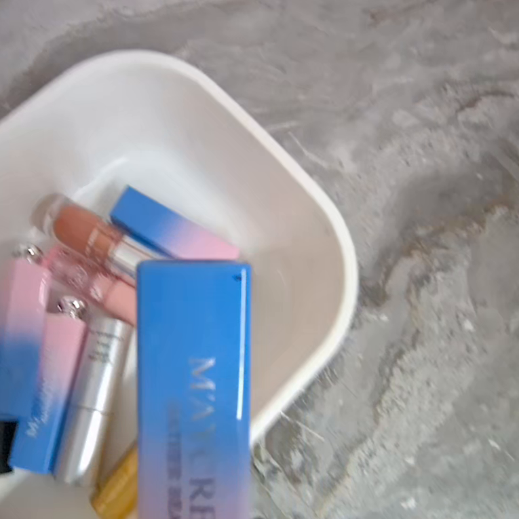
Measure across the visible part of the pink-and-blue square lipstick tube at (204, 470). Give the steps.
Actual span ≈ 1.9 cm
Edge pixels: (138, 470), (249, 470)
Span in the image = 249 - 138 = 111 px
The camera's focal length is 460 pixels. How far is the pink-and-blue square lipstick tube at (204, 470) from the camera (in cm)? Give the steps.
Distance = focal length · actual span / span in the image = 460 · 1.9 / 111 = 7.9 cm
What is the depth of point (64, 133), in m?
0.22
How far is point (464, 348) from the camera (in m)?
0.24
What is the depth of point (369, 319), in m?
0.25
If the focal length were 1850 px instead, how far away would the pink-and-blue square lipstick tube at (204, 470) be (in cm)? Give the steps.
Distance = focal length · actual span / span in the image = 1850 · 1.9 / 111 = 31.7 cm
